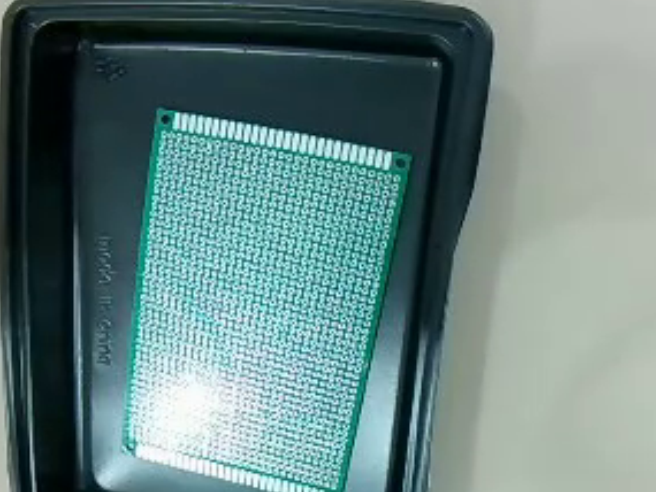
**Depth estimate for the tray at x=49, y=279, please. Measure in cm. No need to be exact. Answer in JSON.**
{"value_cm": 25}

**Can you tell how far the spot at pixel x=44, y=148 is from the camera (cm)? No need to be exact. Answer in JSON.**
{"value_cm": 24}

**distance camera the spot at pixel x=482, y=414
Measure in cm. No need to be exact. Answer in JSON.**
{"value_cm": 25}

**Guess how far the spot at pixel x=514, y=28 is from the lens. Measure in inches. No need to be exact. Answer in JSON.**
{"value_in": 9}

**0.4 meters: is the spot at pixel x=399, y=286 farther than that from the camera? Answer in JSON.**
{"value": false}

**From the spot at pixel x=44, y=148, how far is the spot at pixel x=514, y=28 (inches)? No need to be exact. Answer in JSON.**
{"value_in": 6}

